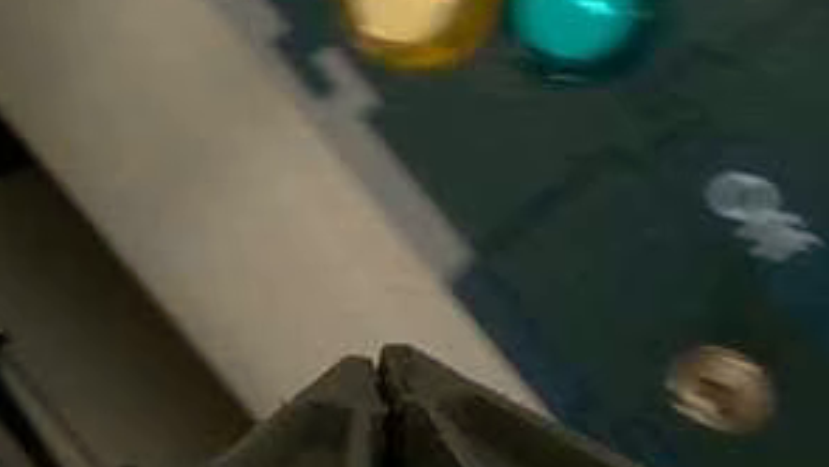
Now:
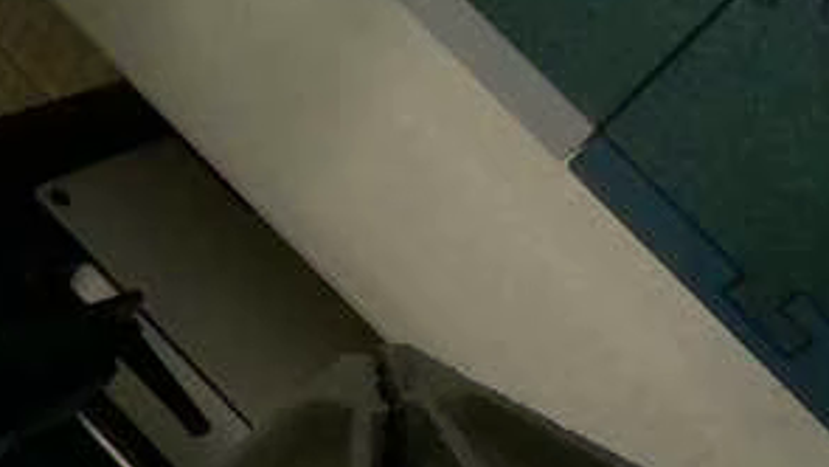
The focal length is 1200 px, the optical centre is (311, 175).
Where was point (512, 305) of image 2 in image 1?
hidden
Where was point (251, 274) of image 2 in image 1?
[107, 314]
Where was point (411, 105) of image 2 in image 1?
[292, 189]
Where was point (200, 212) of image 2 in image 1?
[62, 248]
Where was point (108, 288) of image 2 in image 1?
out of view
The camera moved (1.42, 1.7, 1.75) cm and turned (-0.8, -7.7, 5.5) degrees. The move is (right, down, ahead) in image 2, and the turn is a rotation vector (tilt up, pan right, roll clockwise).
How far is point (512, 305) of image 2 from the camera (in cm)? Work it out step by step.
Same point in image 1: hidden, so can't triangulate
Depth ≈ 34.3 cm
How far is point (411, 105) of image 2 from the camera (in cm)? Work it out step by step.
Same point in image 1: (292, 189)
Lens distortion: small
With the camera's turn undone = (292, 189) rotated by (0.8, 7.7, -5.5) degrees = (454, 166)
Parallax in y = 166 − 105 = 61 px
Pixels from centre = 166 − 175 = -9 px
Depth = (focal length × move down − pixels from centre × move ahead) / parallax = (1200 × 1.7 − (-9) × 1.75) / 61 = (2040 − (-15.75)) / 61 = 2055.75 / 61 = 33.7 cm
